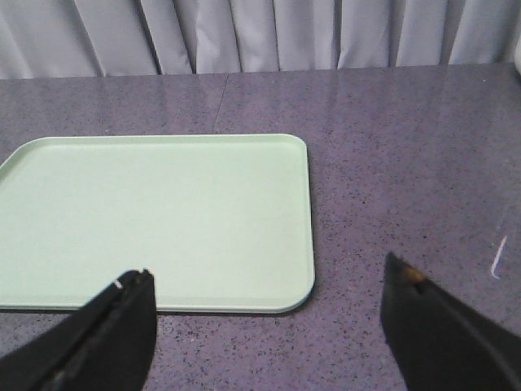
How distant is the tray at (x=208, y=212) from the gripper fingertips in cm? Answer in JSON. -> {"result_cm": 31.3}
